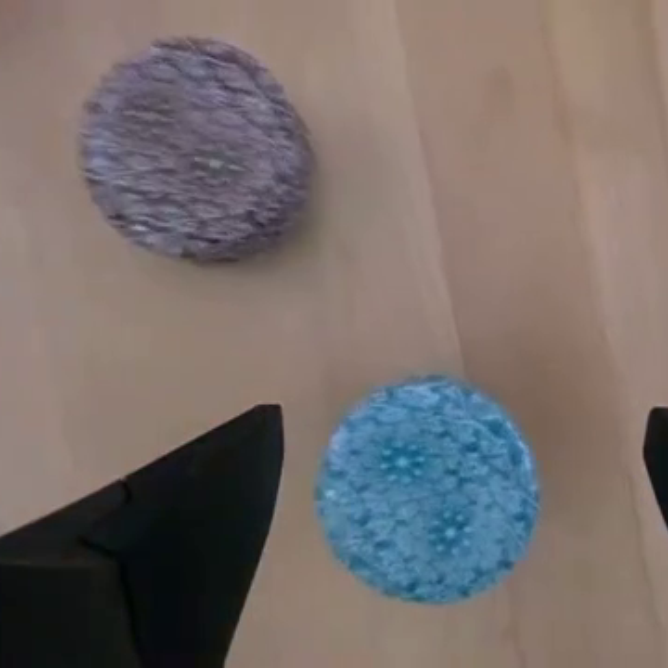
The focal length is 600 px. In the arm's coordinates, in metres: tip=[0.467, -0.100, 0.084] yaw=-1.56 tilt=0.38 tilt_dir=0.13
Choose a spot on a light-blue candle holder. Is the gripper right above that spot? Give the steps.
Light-blue candle holder: pixel (427, 487)
Where the gripper would land: (463, 403)
Error right in the picture ≈ -0.010 m
Error up in the picture ≈ -0.023 m
Picture right, in the arm's axes = (cos(yaw), sin(yaw)) = (cos(-1.56), sin(-1.56)) = (0.011, -1.000)
Picture up, in the arm's axes = (-sin(yaw), cos(yaw)) = (1.000, 0.011)
Move = error right * picture right + error up * picture up = -0.010 * (0.011, -1.000) + (-0.023) * (1.000, 0.011) = (-0.023, 0.010) m
Target = tip + move = (0.467, -0.100) + (-0.023, 0.010) = (0.444, -0.090) m
Distance to move = sqrt((-0.023)^2 + 0.010^2) = 0.025 m
Lined up (within 0.02 m)? 0.025 >= 0.02, so no
